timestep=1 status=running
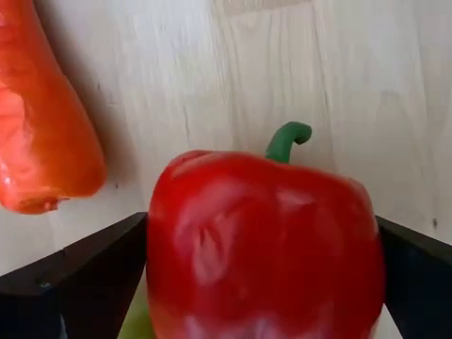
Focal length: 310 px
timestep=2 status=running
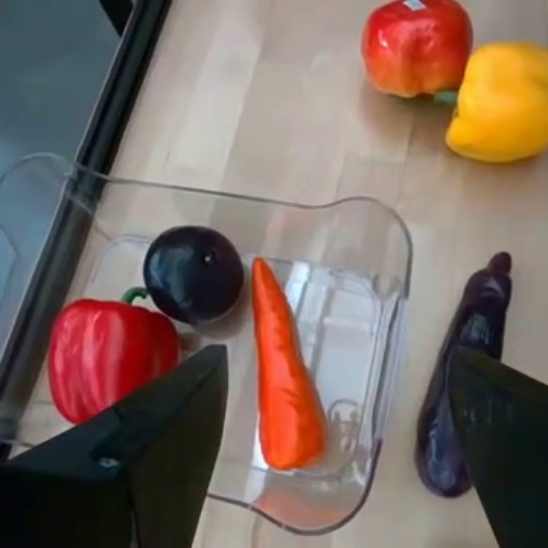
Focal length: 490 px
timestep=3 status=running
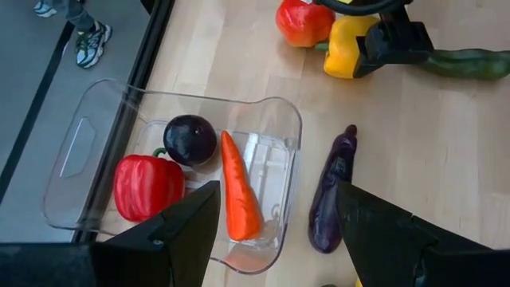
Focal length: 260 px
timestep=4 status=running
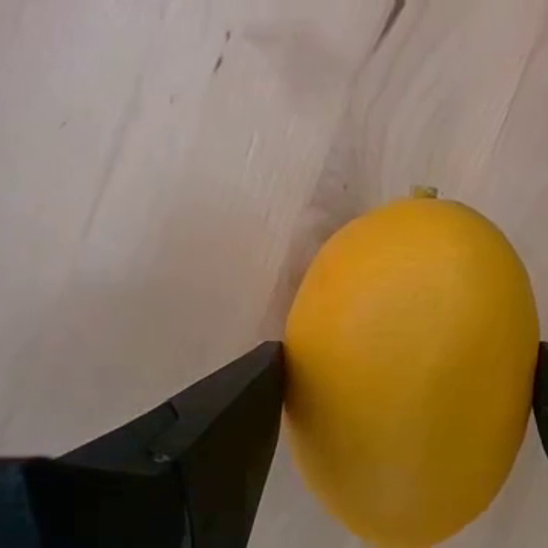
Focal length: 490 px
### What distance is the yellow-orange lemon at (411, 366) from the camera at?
9.2 centimetres

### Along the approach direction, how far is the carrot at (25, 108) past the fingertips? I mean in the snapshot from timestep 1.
1.4 centimetres

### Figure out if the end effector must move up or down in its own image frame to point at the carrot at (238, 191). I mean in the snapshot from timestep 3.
down

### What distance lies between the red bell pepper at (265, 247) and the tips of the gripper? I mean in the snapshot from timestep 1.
3.8 centimetres

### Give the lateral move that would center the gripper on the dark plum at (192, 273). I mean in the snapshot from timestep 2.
7.8 centimetres left

